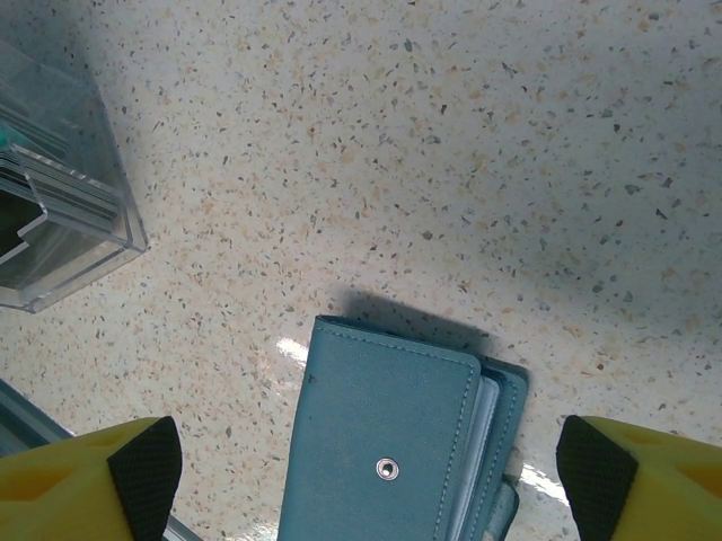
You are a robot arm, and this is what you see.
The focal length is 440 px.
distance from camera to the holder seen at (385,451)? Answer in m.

0.168m

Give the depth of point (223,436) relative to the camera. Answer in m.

0.219m

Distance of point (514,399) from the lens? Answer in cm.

15.9cm

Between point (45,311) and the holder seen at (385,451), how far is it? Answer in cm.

22.9cm

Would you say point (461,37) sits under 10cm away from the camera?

nope

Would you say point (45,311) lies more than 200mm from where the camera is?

yep

